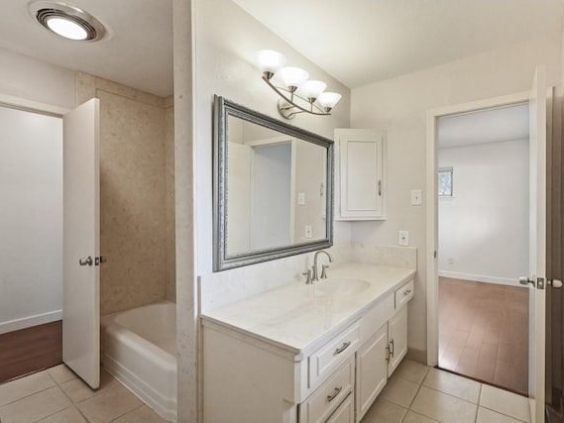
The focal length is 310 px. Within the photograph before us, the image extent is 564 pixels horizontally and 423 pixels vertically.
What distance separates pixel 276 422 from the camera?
1.22 m

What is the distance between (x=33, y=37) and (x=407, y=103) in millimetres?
2667

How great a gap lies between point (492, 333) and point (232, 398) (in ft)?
9.36

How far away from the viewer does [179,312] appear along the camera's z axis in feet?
4.96

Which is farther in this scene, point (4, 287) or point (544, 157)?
point (4, 287)

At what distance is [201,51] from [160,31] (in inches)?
25.9

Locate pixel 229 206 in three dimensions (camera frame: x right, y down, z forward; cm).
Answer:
(-28, -3, 160)

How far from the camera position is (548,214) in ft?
6.62

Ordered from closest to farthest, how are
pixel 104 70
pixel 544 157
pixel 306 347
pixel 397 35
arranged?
pixel 306 347 < pixel 544 157 < pixel 397 35 < pixel 104 70

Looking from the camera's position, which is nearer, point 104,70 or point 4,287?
point 104,70

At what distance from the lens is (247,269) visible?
168 cm

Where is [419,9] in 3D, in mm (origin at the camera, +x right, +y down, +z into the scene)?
(756, -1115, 1728)

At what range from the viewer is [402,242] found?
100.0 inches

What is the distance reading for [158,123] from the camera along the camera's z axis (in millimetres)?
2927

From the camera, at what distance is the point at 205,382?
1.47m

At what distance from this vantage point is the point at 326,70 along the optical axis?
2.43 meters

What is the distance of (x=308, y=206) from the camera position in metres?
2.27

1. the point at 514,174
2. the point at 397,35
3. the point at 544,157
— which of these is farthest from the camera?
the point at 514,174

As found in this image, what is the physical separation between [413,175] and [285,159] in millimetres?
1120

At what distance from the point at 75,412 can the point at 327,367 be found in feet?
5.21

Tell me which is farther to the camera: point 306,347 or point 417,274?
point 417,274

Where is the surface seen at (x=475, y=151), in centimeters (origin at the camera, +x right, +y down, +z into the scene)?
(313, -98, 513)

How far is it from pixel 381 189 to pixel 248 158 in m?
1.33
